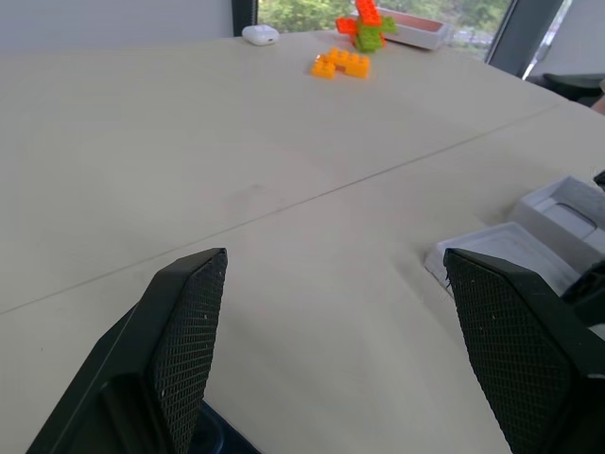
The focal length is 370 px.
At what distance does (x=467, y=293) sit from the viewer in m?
0.091

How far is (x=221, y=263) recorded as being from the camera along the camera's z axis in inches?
4.02

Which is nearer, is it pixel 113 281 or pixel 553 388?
pixel 553 388

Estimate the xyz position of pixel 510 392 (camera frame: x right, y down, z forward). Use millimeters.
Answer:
(40, 32, 71)

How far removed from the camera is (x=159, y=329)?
6.3 centimetres

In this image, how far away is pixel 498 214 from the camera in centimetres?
32.1

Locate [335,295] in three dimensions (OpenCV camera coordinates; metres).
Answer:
(0.020, 0.042, 0.236)

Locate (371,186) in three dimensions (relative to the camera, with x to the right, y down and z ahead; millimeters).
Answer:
(61, -37, 327)

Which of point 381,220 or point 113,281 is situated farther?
point 381,220

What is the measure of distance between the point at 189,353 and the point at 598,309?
0.797 ft

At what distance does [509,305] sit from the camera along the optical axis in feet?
0.241

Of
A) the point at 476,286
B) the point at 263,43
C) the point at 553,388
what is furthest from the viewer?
the point at 263,43

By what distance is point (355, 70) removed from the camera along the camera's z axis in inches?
19.92

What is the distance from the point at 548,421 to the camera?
0.201 feet

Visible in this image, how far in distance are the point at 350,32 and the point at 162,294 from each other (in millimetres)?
602

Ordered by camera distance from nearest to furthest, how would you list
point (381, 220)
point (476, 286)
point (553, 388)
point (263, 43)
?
point (553, 388), point (476, 286), point (381, 220), point (263, 43)

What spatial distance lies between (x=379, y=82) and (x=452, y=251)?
47.0 cm

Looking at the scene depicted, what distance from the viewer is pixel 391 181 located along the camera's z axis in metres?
0.339

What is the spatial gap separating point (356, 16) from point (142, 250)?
0.514m

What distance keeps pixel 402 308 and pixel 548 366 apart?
0.177 m

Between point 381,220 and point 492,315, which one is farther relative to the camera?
point 381,220

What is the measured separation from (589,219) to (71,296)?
0.410 m

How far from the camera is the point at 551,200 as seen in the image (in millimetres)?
343
